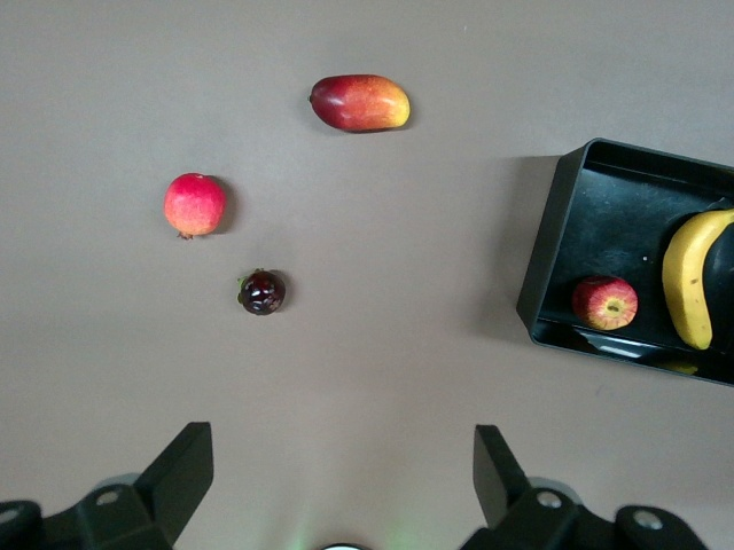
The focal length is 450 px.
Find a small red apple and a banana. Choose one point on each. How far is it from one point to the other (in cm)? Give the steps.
Small red apple: pixel (602, 300), depth ≈ 55.0 cm
Banana: pixel (684, 258), depth ≈ 55.7 cm
Gap in the image plane ≈ 12.0 cm
Depth gap = 55.7 − 55.0 = 0.7 cm
Distance = √(gap in the image plane² + depth gap²) = √(12.0² + 0.7²) = 12.0 cm
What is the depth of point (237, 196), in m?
0.611
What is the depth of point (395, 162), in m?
0.592
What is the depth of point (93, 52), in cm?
58.0
